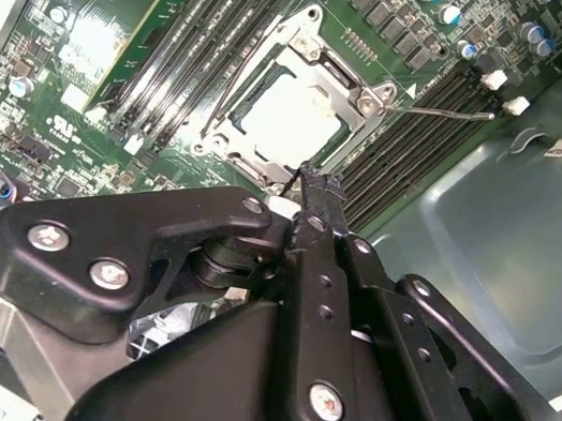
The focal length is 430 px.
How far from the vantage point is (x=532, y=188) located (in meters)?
0.203

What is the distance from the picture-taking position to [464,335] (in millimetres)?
104

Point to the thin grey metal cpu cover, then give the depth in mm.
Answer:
(354,74), 217 mm

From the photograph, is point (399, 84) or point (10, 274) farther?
point (399, 84)

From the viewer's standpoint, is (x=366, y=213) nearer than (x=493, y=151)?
No

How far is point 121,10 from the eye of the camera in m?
0.207

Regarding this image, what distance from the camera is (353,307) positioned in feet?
0.345

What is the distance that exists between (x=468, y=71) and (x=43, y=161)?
23.8 cm

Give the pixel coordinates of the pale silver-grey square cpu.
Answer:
(290,114)

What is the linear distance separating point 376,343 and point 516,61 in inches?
7.73

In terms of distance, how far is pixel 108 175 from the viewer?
0.253m

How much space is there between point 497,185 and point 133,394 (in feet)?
0.707

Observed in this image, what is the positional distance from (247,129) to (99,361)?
7.02 inches

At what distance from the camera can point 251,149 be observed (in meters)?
0.237

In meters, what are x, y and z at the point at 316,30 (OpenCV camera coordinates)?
(0.018, -0.089, 0.210)

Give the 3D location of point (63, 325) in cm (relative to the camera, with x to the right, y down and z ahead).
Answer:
(-3.4, 1.8, 6.6)

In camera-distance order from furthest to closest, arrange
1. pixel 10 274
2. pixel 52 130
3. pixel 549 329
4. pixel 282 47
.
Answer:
pixel 52 130 > pixel 282 47 > pixel 549 329 > pixel 10 274

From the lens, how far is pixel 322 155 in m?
0.241

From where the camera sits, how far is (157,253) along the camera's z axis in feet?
0.282
